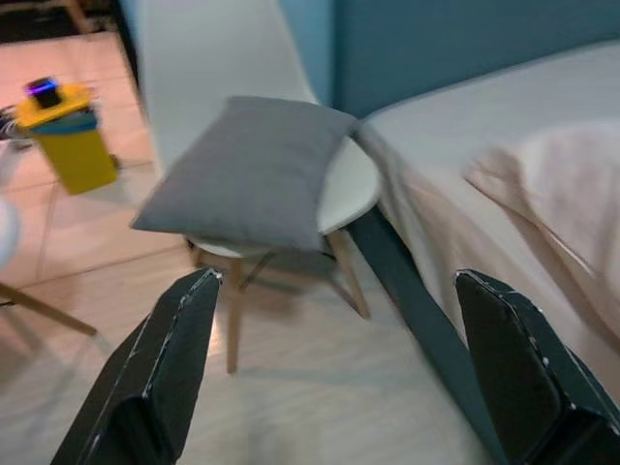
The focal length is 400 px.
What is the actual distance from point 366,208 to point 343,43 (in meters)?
0.390

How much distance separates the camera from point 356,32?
0.812 metres

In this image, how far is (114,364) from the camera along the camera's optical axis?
0.073 metres

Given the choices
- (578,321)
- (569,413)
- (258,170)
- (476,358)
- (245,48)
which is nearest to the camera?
(569,413)

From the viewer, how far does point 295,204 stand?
0.568 meters

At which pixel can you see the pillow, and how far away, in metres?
(250, 173), 0.604 metres

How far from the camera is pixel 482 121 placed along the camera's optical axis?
2.677 ft

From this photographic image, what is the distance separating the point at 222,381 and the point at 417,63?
0.832m

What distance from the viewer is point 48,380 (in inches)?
35.25

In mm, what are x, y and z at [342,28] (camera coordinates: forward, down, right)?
(824, -421, 56)

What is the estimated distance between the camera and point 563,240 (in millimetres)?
511

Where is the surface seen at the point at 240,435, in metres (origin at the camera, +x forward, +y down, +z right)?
(0.810, 0.417, -0.152)

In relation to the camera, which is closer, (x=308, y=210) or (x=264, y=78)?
(x=308, y=210)

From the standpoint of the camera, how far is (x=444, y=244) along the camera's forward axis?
69.3 centimetres

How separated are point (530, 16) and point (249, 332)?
0.990 meters

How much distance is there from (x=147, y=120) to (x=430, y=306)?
0.670 metres

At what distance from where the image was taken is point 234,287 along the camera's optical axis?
2.535 feet

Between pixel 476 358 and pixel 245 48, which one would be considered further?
pixel 245 48
